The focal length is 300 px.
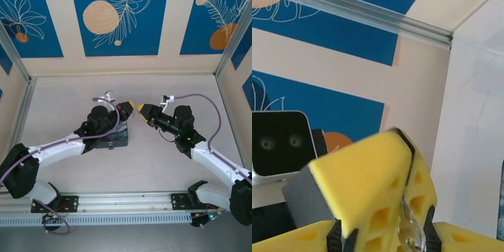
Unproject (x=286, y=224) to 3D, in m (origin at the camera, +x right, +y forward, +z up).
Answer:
(-0.047, 0.153, -0.051)

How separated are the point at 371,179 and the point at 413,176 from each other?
18 mm

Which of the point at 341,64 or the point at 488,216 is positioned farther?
the point at 341,64

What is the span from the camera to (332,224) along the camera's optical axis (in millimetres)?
86

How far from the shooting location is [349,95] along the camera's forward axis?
2.633 ft

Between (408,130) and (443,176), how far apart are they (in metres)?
0.204

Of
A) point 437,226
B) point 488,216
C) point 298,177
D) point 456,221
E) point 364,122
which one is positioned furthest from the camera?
point 364,122

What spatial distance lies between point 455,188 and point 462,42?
36.2 cm

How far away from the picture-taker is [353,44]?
2.711 ft

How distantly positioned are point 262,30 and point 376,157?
76.6 cm

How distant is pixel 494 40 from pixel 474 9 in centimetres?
17.4

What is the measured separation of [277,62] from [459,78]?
455 millimetres

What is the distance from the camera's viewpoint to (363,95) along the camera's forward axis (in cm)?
81.2

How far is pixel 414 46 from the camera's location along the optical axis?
2.858 ft

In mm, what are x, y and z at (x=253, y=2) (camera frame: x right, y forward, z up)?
(-322, 774, 318)

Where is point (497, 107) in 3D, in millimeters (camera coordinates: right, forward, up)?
(209, 523, 33)

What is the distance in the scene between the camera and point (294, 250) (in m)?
0.072

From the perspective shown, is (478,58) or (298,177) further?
(478,58)

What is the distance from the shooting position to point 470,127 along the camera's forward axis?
59.9 centimetres

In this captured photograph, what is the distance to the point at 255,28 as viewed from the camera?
767 mm

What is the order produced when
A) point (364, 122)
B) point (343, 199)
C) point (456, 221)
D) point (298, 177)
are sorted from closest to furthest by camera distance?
point (343, 199), point (298, 177), point (456, 221), point (364, 122)

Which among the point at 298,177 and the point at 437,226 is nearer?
the point at 437,226

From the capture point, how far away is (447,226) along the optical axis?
8.4cm
